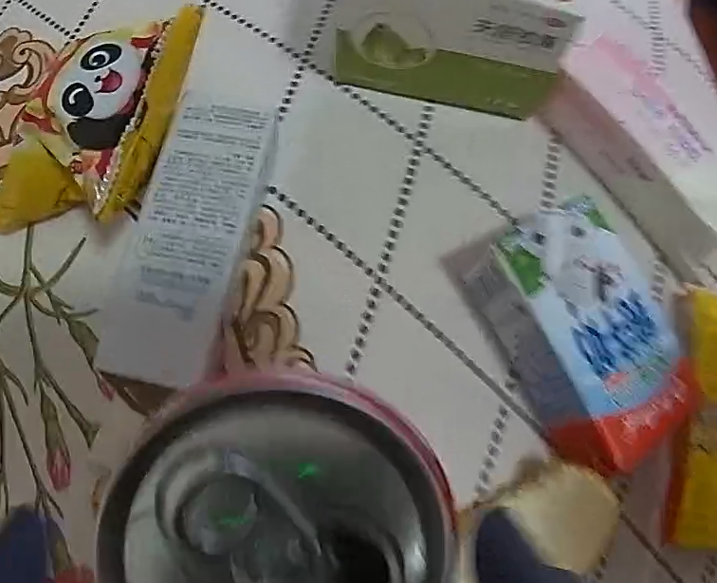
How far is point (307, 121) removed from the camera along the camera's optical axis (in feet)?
0.748

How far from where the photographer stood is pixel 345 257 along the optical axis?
0.211 meters

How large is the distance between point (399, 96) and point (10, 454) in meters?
0.208

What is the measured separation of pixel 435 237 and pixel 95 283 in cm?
12.7

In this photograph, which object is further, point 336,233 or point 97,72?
point 336,233

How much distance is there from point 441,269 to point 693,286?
0.116 meters

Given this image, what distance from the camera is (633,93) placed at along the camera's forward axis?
21.3 cm

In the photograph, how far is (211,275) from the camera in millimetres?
171

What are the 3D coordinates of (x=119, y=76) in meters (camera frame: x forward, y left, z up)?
(0.165, 0.073, 0.070)

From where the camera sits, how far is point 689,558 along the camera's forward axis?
18.7 centimetres

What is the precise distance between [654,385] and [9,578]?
0.189 metres

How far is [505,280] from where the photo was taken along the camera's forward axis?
7.39 inches

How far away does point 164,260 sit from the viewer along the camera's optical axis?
0.556 ft

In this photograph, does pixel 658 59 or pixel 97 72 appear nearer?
pixel 97 72

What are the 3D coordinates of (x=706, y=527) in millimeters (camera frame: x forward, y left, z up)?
(183, -139, -84)

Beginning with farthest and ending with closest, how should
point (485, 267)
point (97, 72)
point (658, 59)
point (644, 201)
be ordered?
point (658, 59)
point (644, 201)
point (485, 267)
point (97, 72)

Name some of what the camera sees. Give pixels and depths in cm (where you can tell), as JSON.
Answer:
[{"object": "red soda can", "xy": [273, 545]}, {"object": "panda snack bag", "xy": [102, 122], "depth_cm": 16.2}, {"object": "pale food scrap", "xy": [548, 531], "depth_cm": 17.3}, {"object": "white box", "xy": [197, 236], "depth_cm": 17.4}, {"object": "green box", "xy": [453, 9], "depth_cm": 18.5}]

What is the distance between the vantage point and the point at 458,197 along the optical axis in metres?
0.224
